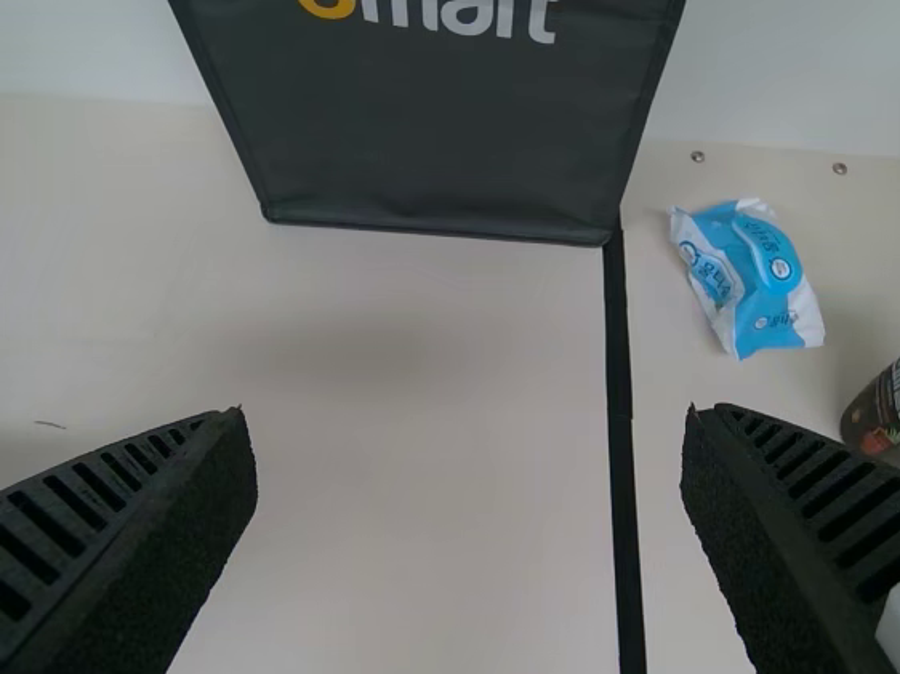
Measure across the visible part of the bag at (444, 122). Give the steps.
Physical size ~ 29.3 cm
Opposite edges: (225, 122), (644, 122)
Size in the image = 644 - 225 = 419 px
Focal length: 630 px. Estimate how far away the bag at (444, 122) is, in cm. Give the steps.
Distance from the camera = focal length * physical size / size in the image = 630 * 29.3 / 419 = 44.1 cm
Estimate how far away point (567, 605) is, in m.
0.413
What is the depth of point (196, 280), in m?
0.496
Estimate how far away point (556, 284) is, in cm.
51.8
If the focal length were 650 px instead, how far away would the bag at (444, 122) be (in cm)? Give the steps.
Distance from the camera = focal length * physical size / size in the image = 650 * 29.3 / 419 = 45.5 cm
